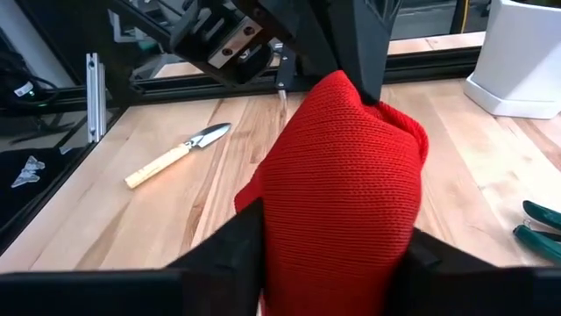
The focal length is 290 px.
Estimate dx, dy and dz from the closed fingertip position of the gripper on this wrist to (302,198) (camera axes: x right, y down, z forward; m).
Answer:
(-0.006, -0.007, -0.031)

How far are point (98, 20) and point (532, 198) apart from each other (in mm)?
640

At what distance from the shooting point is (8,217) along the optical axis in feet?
1.190

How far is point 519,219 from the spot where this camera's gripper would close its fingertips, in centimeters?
27.3

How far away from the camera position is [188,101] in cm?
53.5

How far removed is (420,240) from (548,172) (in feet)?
1.146

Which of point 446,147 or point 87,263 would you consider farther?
point 446,147

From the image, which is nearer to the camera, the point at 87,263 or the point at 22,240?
the point at 87,263

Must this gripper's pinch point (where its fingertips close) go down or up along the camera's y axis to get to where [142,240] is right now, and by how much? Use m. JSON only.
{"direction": "down", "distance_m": 0.073}

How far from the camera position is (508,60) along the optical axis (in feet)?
1.136

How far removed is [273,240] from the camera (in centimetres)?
8.3

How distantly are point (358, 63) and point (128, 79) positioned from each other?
21.50 inches

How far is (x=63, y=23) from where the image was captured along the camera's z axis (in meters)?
0.444

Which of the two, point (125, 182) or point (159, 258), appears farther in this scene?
point (125, 182)

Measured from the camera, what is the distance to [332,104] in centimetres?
7.9

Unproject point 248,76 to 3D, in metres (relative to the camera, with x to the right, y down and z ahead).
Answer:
(-0.026, -0.057, 0.200)

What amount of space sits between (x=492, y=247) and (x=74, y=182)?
51.8 centimetres

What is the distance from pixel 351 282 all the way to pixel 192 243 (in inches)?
10.45

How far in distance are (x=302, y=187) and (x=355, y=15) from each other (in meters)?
0.061

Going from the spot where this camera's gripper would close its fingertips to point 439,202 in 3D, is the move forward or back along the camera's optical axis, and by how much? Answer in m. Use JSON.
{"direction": "forward", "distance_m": 0.190}

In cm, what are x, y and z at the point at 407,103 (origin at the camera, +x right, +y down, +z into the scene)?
(18.8, -8.4, 43.8)

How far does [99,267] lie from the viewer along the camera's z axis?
0.970 feet

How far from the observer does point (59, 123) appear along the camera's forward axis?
1.811 ft

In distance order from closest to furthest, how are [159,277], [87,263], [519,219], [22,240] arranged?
1. [159,277]
2. [519,219]
3. [87,263]
4. [22,240]

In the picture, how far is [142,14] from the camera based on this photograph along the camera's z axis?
0.442 meters

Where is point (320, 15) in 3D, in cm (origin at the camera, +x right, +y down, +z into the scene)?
(1.3, -5.5, 10.9)

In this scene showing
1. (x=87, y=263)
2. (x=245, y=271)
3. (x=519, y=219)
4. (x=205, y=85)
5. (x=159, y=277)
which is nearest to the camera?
(x=159, y=277)
